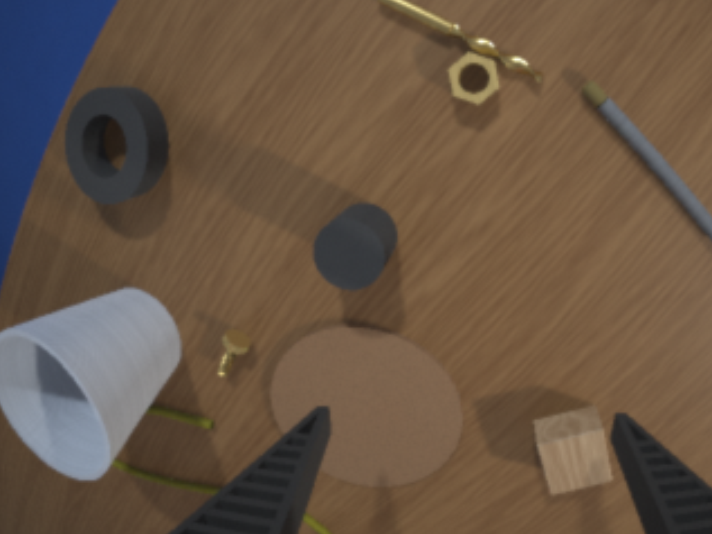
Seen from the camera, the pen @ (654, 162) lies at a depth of 8 inches.
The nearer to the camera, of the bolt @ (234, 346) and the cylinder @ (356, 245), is the cylinder.
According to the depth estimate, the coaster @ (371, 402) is 10 inches from the camera.
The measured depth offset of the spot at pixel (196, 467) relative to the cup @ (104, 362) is 4 inches.
